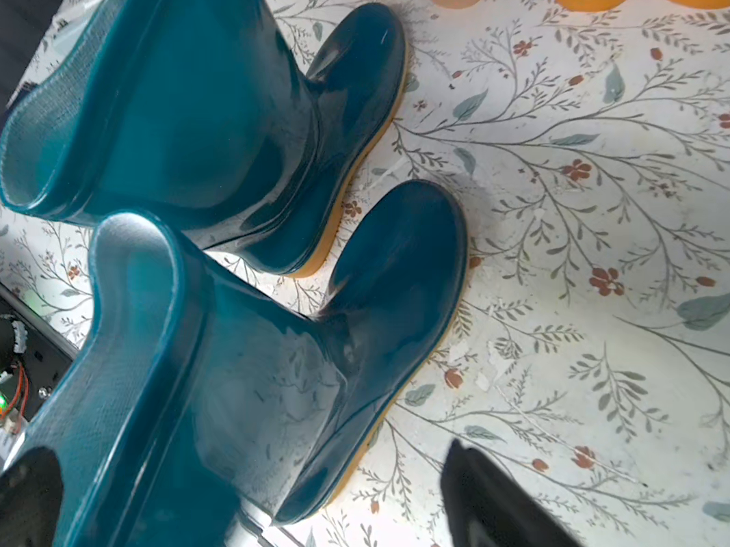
> What's the camera-distance offset of pixel <494, 366> beyond pixel <124, 154>?
A: 19 cm
B: 34 cm
A
> What is the distance between the camera and pixel <572, 120>?
A: 17 cm
B: 38 cm
B
> Which one is more in the foreground, pixel <295, 102> or pixel <30, 453>?
A: pixel <30, 453>
B: pixel <295, 102>
A
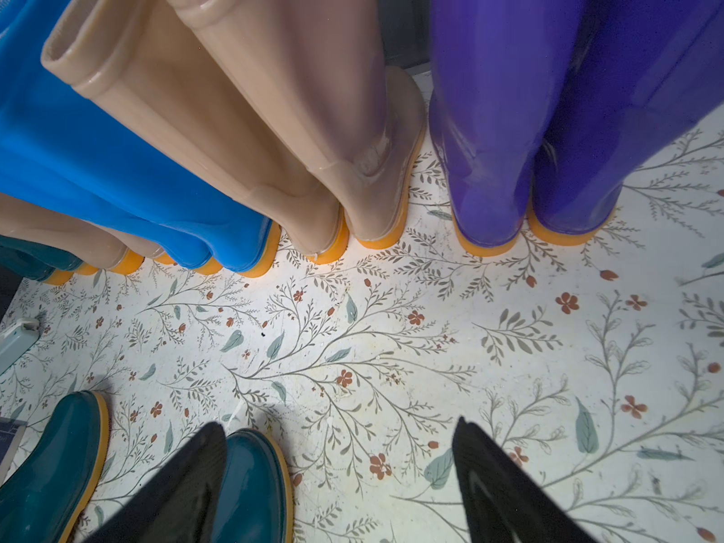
> What's the camera-distance offset of pixel <55, 397> beyond pixel <121, 491>?
A: 12 cm
B: 8 cm
B
> What is the distance between the camera and pixel <176, 164>?
A: 24 cm
B: 38 cm
A
> Which one is more in the foreground, pixel <197, 470> or pixel <308, 355>?
A: pixel <197, 470>
B: pixel <308, 355>
A
